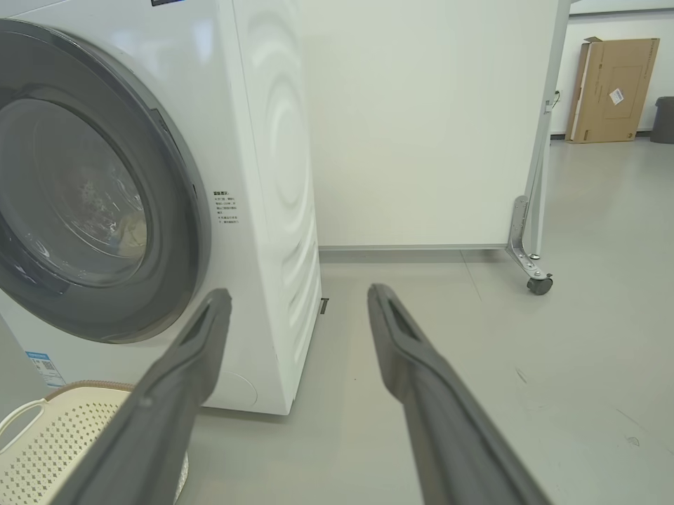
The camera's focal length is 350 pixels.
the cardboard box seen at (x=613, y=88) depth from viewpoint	255 centimeters
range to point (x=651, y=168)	213 centimeters
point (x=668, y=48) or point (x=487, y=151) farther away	point (x=668, y=48)
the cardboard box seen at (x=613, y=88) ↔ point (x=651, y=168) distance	80 centimeters
